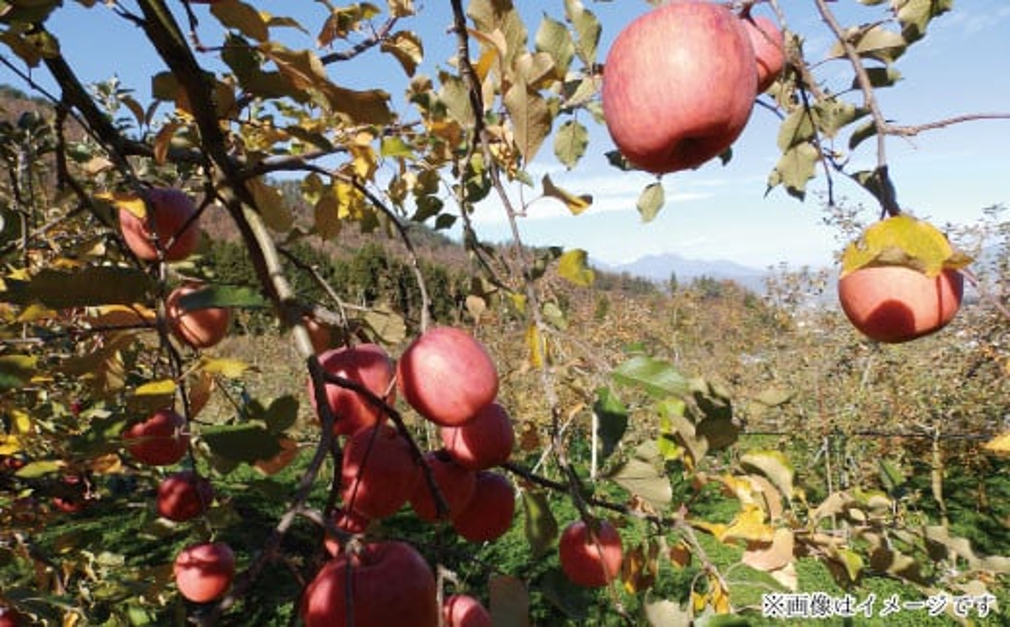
600 mm — is the yellow leaf located at column 904, row 247 closer than that to the camera? True or false? true
In this image, which is closer: the point at column 455, row 484 or the point at column 744, row 68? the point at column 744, row 68
What distance separates the point at column 661, row 49 from the camera? approx. 591 mm
Estimate the distance from the camera to the point at column 624, row 92. approx. 600 mm
Using depth, how far is the yellow leaf located at column 904, row 247 from the point at column 661, row 49? approx. 225 mm
